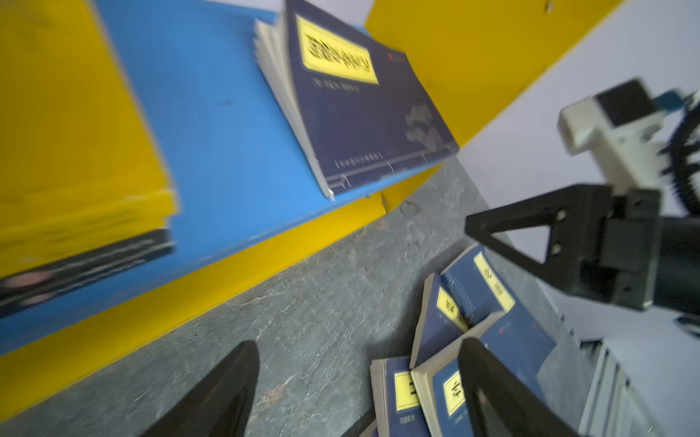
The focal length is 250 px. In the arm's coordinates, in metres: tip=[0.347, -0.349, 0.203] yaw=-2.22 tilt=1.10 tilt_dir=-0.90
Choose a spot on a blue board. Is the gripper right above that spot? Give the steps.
Blue board: pixel (249, 190)
Going straight down, the gripper lands at: (265, 376)
Offset right in the picture ≈ -0.051 m
Offset up in the picture ≈ 0.087 m
Picture right, in the arm's axes = (cos(yaw), sin(yaw)) = (cos(-2.22), sin(-2.22)) = (-0.605, -0.797)
Picture up, in the arm's axes = (-sin(yaw), cos(yaw)) = (0.797, -0.605)
Move = offset right × picture right + offset up × picture up = -0.051 × (-0.605, -0.797) + 0.087 × (0.797, -0.605) = (0.100, -0.012) m
New position = tip + move = (0.347, -0.349) + (0.100, -0.012) = (0.447, -0.361) m
Length of the move = √(0.100² + (-0.012)²) = 0.101 m
Lined up (within 0.02 m)? 0.101 ≥ 0.02, so no
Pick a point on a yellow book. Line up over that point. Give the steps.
Yellow book: pixel (86, 188)
Going straight down, the gripper lands at: (265, 376)
Offset right in the picture ≈ -0.091 m
Offset up in the picture ≈ 0.036 m
Picture right, in the arm's axes = (cos(yaw), sin(yaw)) = (cos(-2.22), sin(-2.22)) = (-0.605, -0.797)
Picture up, in the arm's axes = (-sin(yaw), cos(yaw)) = (0.797, -0.605)
Move = offset right × picture right + offset up × picture up = -0.091 × (-0.605, -0.797) + 0.036 × (0.797, -0.605) = (0.084, 0.051) m
New position = tip + move = (0.347, -0.349) + (0.084, 0.051) = (0.431, -0.298) m
Length of the move = √(0.084² + 0.051²) = 0.098 m
Lined up already (within 0.02 m)? 0.098 ≥ 0.02, so no
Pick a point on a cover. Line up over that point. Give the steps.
Cover: pixel (377, 131)
Going straight down, the gripper lands at: (265, 376)
Offset right in the picture ≈ 0.037 m
Offset up in the picture ≈ 0.166 m
Picture right, in the arm's axes = (cos(yaw), sin(yaw)) = (cos(-2.22), sin(-2.22)) = (-0.605, -0.797)
Picture up, in the arm's axes = (-sin(yaw), cos(yaw)) = (0.797, -0.605)
Move = offset right × picture right + offset up × picture up = 0.037 × (-0.605, -0.797) + 0.166 × (0.797, -0.605) = (0.110, -0.130) m
New position = tip + move = (0.347, -0.349) + (0.110, -0.130) = (0.457, -0.479) m
Length of the move = √(0.110² + (-0.130)²) = 0.170 m
Lined up already (within 0.02 m)? 0.170 ≥ 0.02, so no
